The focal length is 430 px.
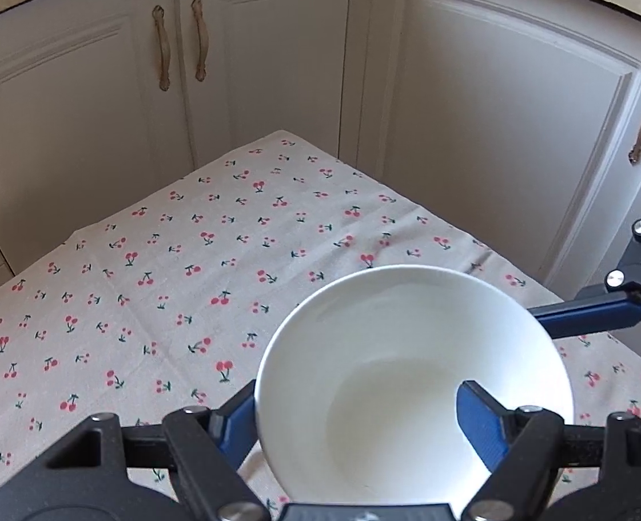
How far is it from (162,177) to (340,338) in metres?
0.65

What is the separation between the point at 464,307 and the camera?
6.44 inches

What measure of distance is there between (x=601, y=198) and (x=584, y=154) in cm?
7.9

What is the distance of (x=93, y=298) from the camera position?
333 millimetres

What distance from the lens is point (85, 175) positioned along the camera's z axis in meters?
0.59

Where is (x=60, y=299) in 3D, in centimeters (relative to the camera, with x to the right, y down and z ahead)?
(-23.5, 3.1, 33.1)

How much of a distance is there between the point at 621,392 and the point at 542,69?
0.52 metres

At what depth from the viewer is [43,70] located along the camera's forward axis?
17.64 inches

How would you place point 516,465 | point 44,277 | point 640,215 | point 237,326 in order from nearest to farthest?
point 516,465 < point 237,326 < point 44,277 < point 640,215

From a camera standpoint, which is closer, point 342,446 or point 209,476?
point 209,476

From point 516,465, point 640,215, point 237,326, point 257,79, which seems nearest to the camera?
point 516,465

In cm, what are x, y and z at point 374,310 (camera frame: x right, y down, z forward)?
(2.1, 1.9, 16.4)

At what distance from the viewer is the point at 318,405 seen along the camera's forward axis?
15.2 centimetres

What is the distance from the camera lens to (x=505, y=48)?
0.59m

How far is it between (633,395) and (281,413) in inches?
11.39

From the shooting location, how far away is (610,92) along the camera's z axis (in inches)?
19.29

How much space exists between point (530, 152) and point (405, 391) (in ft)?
2.08

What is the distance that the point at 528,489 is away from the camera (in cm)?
6.0

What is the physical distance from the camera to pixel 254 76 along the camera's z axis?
72.0 cm

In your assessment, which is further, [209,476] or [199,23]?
[199,23]

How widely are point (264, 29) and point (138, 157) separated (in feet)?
1.01

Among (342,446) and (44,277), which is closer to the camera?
(342,446)

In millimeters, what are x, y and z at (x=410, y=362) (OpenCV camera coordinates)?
(37, 42, 170)
